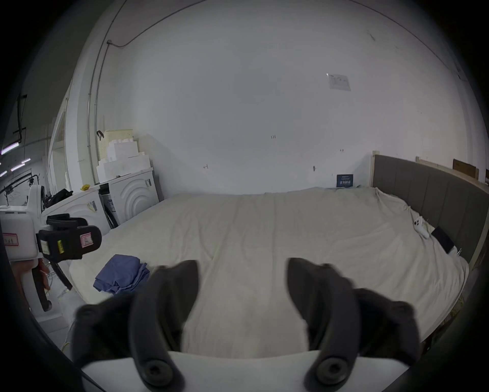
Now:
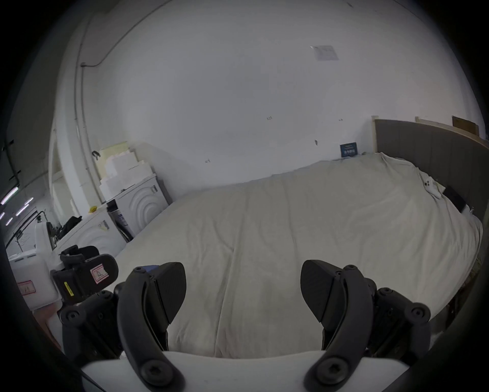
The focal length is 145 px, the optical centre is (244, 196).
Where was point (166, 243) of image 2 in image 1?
[148, 238]
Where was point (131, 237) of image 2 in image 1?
[116, 225]
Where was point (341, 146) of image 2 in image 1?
[338, 176]
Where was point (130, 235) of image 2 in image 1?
[115, 222]
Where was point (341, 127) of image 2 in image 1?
[341, 158]
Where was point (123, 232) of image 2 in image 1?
[109, 218]
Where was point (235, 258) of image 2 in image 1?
[213, 266]
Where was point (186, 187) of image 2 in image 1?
[180, 188]
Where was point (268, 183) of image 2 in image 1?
[260, 199]
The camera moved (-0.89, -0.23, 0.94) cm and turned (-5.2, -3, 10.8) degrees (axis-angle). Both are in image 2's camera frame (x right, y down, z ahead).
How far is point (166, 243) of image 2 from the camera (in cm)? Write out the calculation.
Match in image 1: (148, 238)
Lens distortion: too large to triangulate
Depth: about 68.4 cm
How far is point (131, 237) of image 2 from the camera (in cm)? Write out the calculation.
Match in image 1: (116, 225)
Lens distortion: too large to triangulate
Depth: about 96.1 cm
